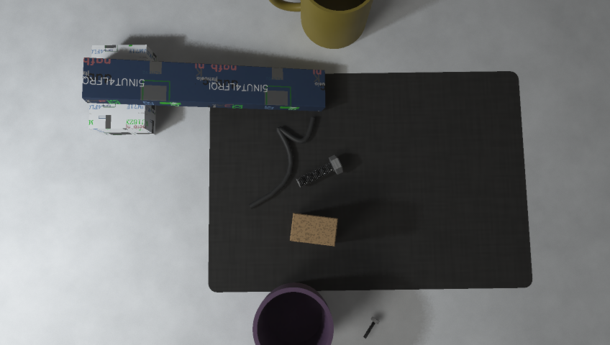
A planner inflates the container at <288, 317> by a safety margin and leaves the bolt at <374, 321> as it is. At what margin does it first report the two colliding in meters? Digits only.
0.04
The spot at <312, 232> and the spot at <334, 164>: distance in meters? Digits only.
0.09
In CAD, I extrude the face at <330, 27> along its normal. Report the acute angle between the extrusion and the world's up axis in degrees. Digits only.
90
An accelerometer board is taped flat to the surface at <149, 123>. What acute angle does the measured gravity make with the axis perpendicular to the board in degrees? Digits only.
90
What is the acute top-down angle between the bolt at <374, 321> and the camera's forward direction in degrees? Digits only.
32
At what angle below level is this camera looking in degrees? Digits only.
84
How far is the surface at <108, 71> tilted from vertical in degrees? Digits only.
79
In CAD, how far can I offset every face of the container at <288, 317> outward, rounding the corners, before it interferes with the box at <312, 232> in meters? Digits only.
0.04
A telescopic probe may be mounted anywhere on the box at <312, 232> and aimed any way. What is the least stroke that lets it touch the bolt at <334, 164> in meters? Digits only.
0.03
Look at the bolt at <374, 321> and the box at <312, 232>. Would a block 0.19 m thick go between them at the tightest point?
No.
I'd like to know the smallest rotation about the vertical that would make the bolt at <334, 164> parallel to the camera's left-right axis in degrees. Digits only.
26
